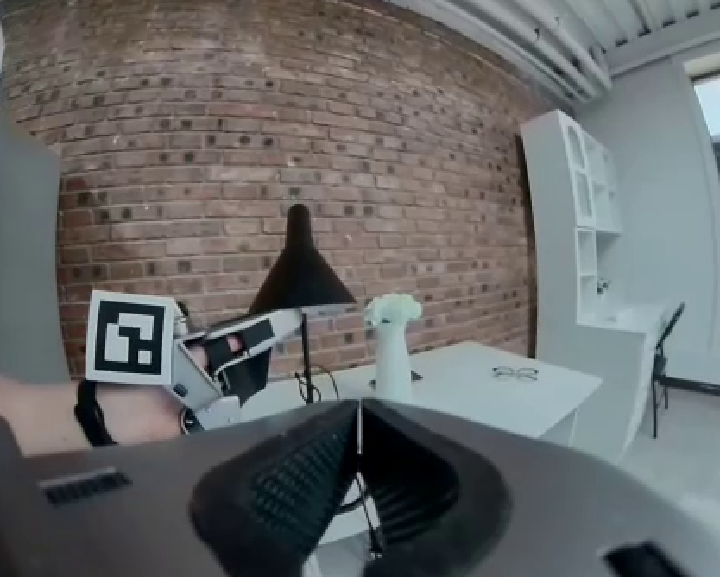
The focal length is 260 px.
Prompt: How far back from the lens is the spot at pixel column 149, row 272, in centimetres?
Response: 68.2 centimetres.

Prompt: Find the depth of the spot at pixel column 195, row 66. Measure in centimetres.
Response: 64.9 centimetres.

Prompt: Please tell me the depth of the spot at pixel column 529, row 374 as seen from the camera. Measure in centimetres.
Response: 73.7 centimetres.

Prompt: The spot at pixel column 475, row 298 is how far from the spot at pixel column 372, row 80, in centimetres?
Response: 112.3 centimetres.

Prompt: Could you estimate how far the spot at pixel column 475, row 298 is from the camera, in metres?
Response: 1.224 metres.

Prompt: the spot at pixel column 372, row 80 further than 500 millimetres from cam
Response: Yes.

